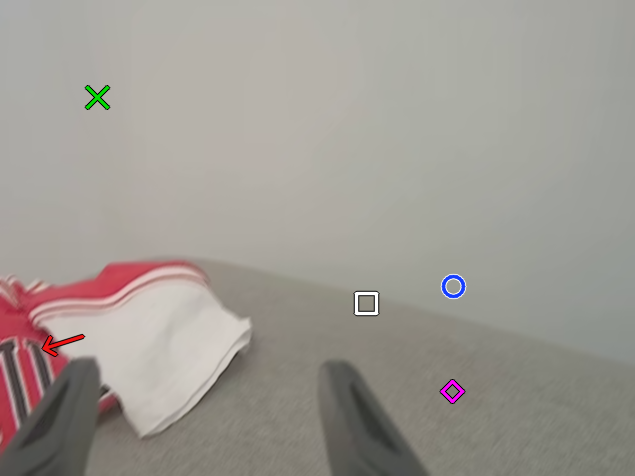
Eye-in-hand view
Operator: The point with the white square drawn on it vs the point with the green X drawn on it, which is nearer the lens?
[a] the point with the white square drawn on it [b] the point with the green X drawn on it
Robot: [a]
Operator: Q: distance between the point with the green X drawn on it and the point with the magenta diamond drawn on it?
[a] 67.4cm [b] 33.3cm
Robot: [a]
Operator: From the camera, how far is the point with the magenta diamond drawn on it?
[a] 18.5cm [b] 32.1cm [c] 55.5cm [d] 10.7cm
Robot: [b]
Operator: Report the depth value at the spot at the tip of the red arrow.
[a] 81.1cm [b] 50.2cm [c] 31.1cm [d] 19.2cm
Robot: [c]
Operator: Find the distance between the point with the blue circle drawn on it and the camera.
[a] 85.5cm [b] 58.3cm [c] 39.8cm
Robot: [b]
